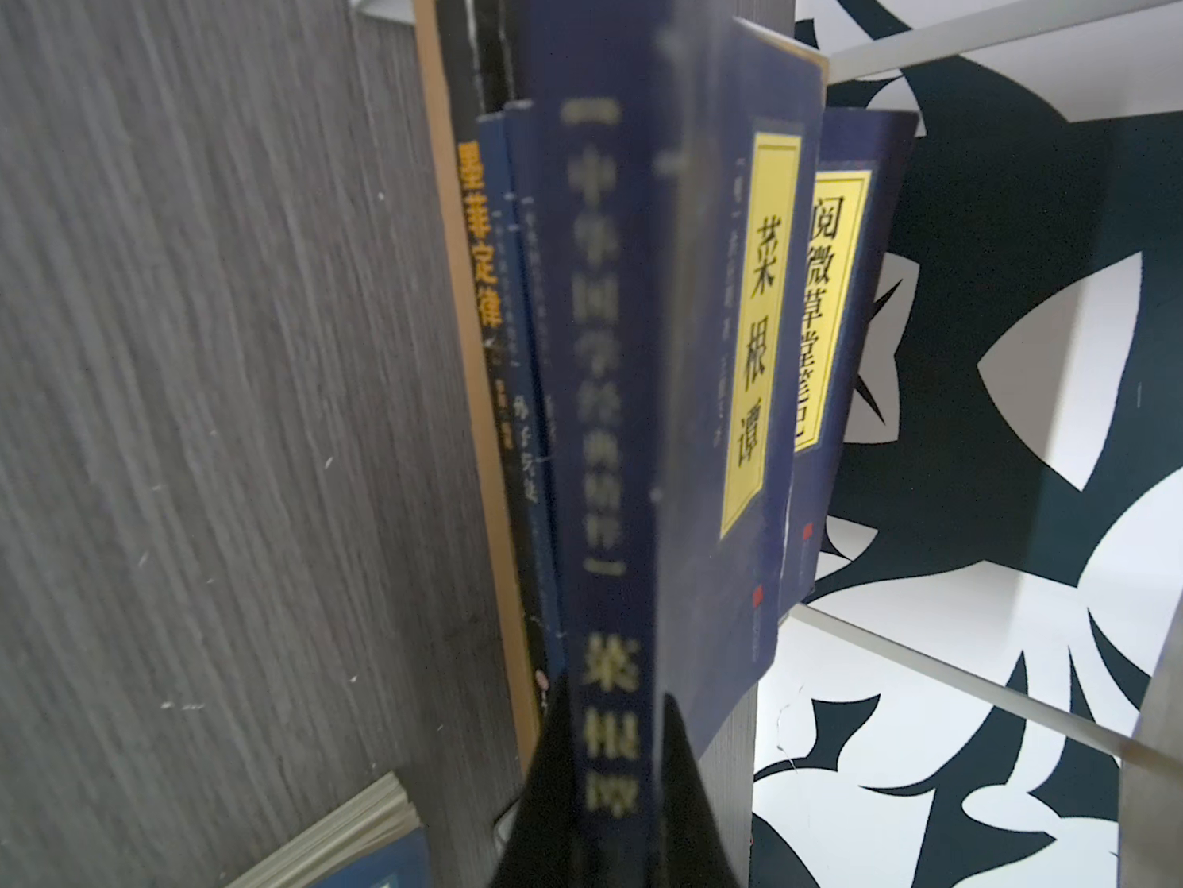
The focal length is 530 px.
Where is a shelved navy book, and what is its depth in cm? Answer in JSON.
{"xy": [869, 138], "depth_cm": 15.0}
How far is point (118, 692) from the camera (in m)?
0.122
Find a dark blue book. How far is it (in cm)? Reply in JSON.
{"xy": [525, 459], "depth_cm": 13.2}
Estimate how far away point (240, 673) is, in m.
0.141
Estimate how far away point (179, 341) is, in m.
0.119
